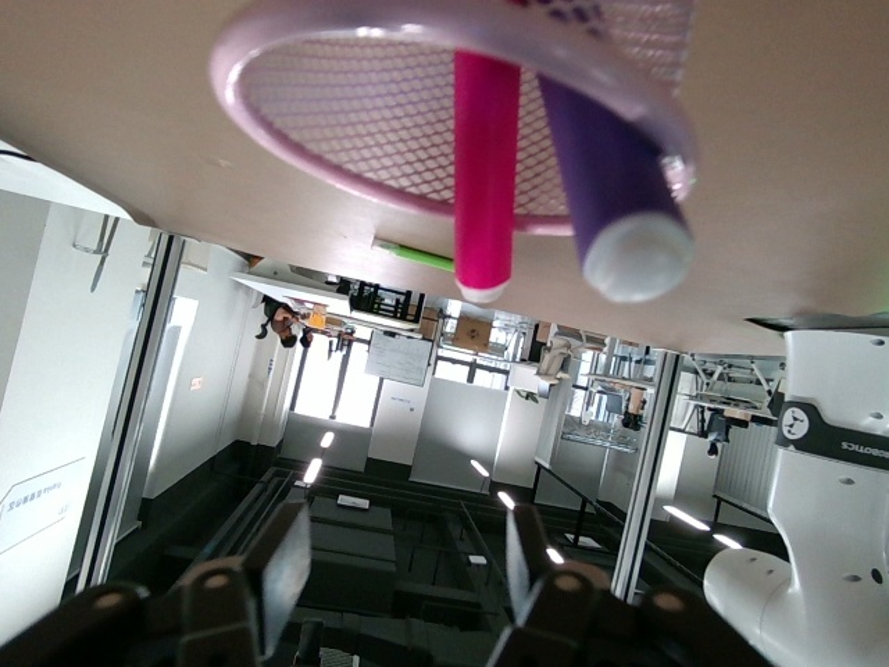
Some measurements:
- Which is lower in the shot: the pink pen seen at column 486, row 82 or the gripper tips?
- In the shot, the gripper tips appear lower than the pink pen seen at column 486, row 82.
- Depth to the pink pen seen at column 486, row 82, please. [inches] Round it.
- Its depth is about 6 inches.
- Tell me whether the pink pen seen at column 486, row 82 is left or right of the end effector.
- Right, that's it.
